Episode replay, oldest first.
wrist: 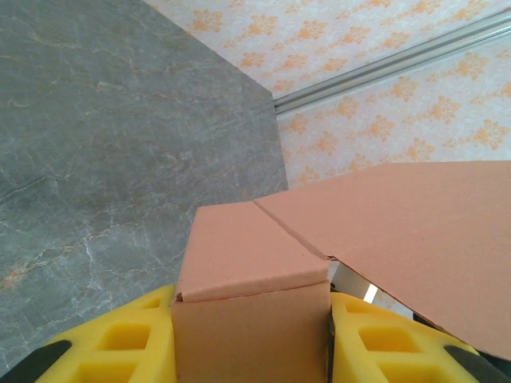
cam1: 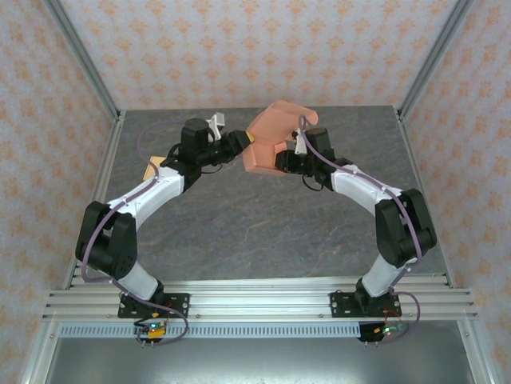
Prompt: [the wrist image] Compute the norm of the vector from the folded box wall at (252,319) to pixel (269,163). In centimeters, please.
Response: 60.6

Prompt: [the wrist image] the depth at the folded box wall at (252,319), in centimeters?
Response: 7.7

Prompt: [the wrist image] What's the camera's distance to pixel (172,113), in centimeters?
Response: 43.2

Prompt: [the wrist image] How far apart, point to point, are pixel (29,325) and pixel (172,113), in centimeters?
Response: 29.3

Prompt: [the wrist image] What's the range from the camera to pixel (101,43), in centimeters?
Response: 35.0

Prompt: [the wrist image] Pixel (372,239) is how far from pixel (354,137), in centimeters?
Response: 66.3

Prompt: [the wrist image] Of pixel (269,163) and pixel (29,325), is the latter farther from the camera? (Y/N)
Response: N

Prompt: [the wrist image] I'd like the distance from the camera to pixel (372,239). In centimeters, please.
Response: 10.5

